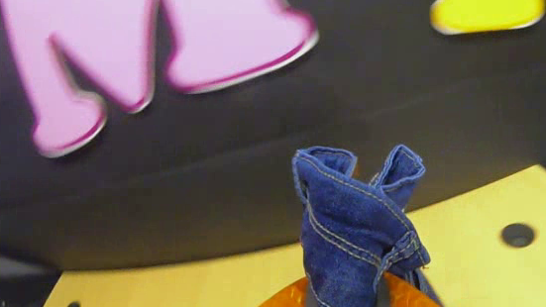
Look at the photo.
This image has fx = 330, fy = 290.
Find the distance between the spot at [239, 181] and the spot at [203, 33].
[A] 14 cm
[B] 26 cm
[B]

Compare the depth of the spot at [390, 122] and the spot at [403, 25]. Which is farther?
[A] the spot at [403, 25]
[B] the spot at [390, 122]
[B]

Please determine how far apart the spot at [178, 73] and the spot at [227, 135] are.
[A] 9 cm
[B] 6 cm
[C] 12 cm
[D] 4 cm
[C]

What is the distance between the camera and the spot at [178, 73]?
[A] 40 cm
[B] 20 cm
[A]

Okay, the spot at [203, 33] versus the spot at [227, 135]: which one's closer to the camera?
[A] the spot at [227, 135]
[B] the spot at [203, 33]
[B]

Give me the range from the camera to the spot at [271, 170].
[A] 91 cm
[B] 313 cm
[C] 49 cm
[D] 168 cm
[C]

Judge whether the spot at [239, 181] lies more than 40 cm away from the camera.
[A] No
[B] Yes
[B]

